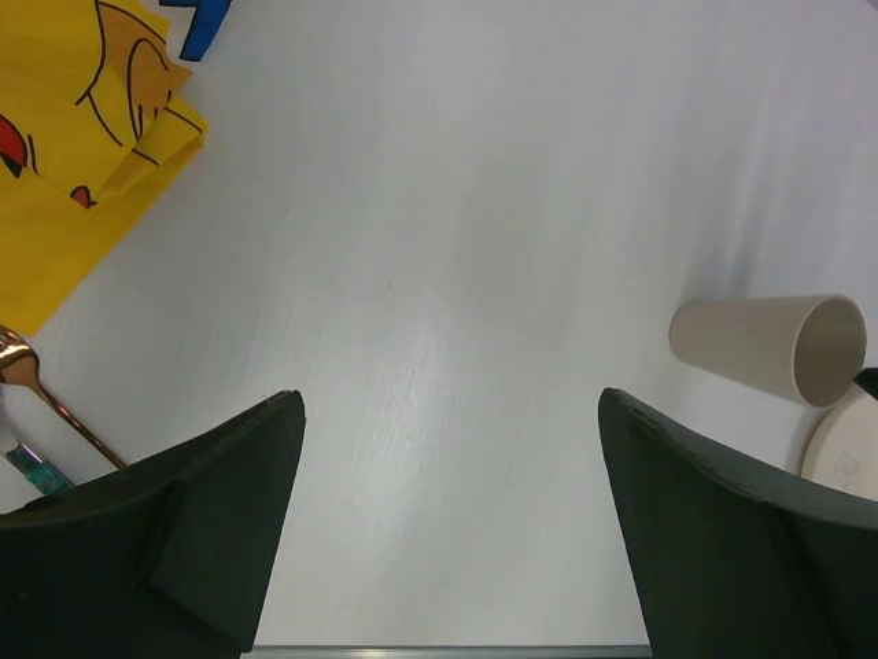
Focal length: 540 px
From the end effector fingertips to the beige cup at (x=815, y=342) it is 42.0 cm.
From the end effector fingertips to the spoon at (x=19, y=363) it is 29.0 cm.
